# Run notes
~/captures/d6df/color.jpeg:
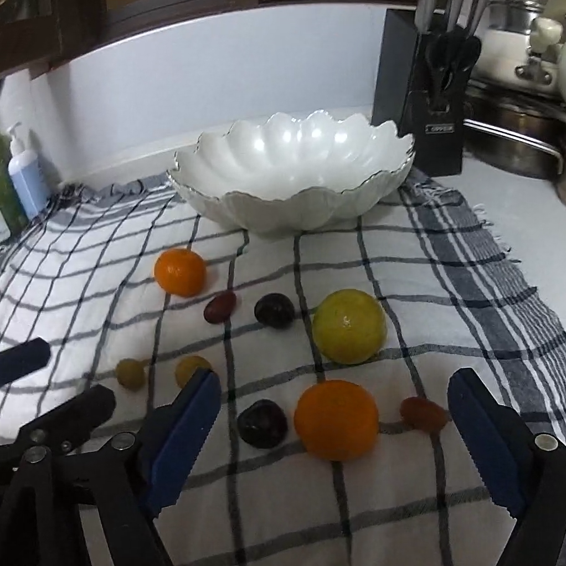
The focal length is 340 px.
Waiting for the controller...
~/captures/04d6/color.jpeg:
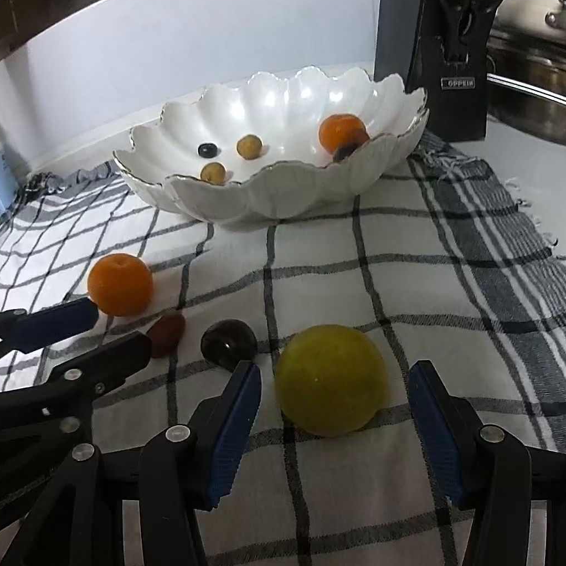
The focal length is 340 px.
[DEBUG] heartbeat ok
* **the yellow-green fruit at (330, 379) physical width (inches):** 1.8
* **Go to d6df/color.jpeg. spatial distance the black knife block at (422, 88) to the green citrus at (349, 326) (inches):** 12.9
